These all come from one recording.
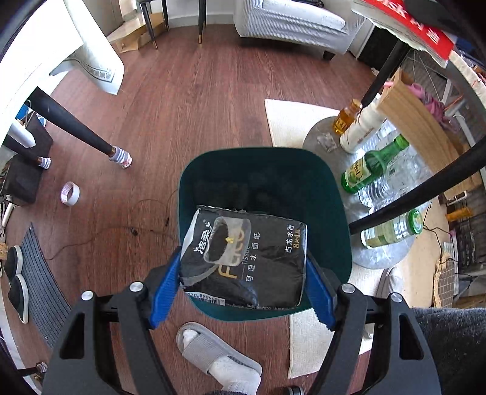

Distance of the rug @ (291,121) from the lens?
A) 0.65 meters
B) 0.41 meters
A
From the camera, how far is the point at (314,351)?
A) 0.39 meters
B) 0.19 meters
A
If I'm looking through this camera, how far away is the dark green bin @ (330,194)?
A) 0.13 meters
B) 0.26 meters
B
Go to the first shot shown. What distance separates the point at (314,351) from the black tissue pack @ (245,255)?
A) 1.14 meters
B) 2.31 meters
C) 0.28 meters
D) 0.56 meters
D
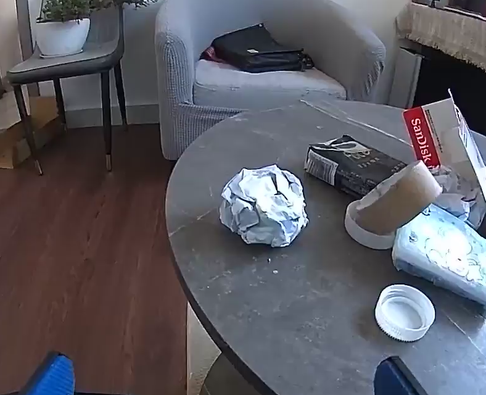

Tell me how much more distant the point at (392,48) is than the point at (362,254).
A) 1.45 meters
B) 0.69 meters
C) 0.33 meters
A
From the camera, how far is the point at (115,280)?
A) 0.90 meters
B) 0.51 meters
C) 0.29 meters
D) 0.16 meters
A
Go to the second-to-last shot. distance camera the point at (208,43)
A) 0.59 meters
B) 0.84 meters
B
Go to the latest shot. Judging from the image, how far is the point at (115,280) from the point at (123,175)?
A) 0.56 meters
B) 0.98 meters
A
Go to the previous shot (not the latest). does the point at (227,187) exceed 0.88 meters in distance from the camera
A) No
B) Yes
A
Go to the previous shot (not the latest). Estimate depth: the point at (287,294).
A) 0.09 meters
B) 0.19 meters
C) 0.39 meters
A
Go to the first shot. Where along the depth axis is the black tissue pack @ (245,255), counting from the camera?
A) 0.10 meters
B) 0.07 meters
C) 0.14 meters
A
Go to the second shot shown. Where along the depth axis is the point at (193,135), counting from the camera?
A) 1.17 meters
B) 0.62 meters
A
